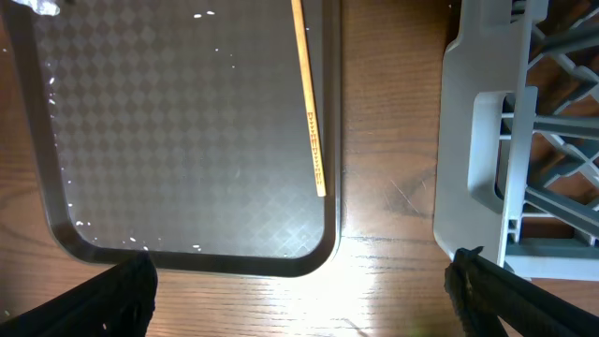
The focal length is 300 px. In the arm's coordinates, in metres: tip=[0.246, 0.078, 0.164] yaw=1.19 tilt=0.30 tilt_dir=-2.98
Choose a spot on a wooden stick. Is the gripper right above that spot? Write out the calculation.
Wooden stick: pixel (321, 192)
Where the gripper would land: (329, 173)
Gap right in the picture ≈ -0.006 m
Gap up in the picture ≈ -0.017 m
Picture right, in the arm's axes = (cos(yaw), sin(yaw)) = (cos(1.19), sin(1.19)) = (0.372, 0.928)
Picture up, in the arm's axes = (-sin(yaw), cos(yaw)) = (-0.928, 0.372)
Move = gap right × picture right + gap up × picture up = -0.006 × (0.372, 0.928) + (-0.017) × (-0.928, 0.372) = (0.014, -0.012) m
Goal = tip + move = (0.246, 0.078) + (0.014, -0.012) = (0.260, 0.066) m
Length of the move = √(0.014² + (-0.012)²) = 0.018 m
Lined up (within 0.02 m)? 0.018 < 0.02, so yes
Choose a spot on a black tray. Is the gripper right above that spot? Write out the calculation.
Black tray: pixel (161, 80)
Where the gripper would land: (329, 173)
Gap right in the picture ≈ -0.153 m
Gap up in the picture ≈ 0.080 m
Picture right, in the arm's axes = (cos(yaw), sin(yaw)) = (cos(1.19), sin(1.19)) = (0.372, 0.928)
Picture up, in the arm's axes = (-sin(yaw), cos(yaw)) = (-0.928, 0.372)
Move = gap right × picture right + gap up × picture up = -0.153 × (0.372, 0.928) + 0.080 × (-0.928, 0.372) = (-0.131, -0.112) m
Goal = tip + move = (0.246, 0.078) + (-0.131, -0.112) = (0.115, -0.034) m
Length of the move = √((-0.131)² + (-0.112)²) = 0.172 m
Lined up (within 0.02 m)? 0.172 ≥ 0.02, so no
